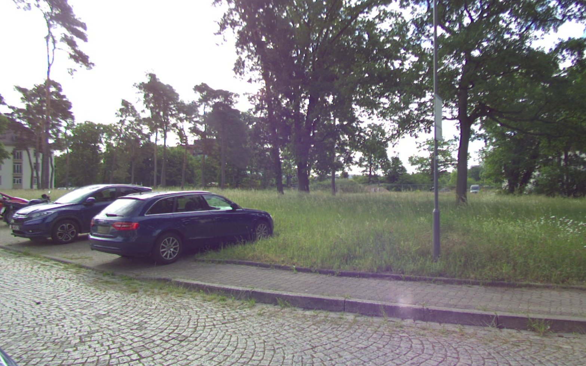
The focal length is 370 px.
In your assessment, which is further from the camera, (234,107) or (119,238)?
(234,107)

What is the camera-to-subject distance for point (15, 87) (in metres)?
75.1

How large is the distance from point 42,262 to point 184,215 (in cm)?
328

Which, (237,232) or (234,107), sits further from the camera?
(234,107)

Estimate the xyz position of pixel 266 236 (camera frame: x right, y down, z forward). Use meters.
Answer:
(-0.70, 1.38, 9.96)

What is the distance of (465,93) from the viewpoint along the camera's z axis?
21.0 meters

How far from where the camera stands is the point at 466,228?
25.1 feet

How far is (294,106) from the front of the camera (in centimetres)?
3421

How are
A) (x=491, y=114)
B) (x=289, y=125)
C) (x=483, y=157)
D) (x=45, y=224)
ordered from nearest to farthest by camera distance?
(x=45, y=224)
(x=491, y=114)
(x=289, y=125)
(x=483, y=157)

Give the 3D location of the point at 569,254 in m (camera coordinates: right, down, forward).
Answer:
(4.49, 1.12, 5.99)

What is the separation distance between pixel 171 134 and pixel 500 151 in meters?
53.6

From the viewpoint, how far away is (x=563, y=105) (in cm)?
1885

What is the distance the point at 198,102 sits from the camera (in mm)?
67342

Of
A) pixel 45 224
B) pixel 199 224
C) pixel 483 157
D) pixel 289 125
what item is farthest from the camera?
pixel 483 157

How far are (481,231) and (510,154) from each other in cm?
4106

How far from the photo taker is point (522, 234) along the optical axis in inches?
264

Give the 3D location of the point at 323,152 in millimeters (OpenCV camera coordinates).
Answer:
(2714, -2625, 32771)

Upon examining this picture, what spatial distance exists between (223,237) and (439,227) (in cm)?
474

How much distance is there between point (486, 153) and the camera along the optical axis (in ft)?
138

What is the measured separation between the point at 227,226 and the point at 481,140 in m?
47.6

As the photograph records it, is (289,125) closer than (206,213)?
No

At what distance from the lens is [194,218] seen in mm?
8155

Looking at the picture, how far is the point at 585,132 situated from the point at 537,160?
2286cm
